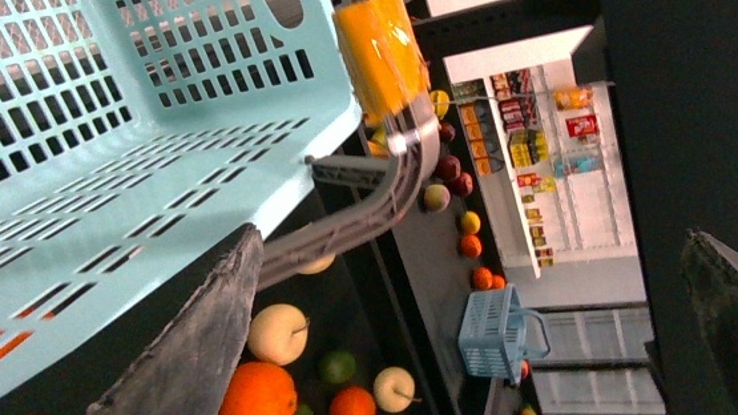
I need to move sideways to line up with the light-teal basket at (x=161, y=76), and the move is 23 cm left.
The along-axis distance from the fingertips to the light-teal basket at (x=161, y=76) works out to 33 cm.
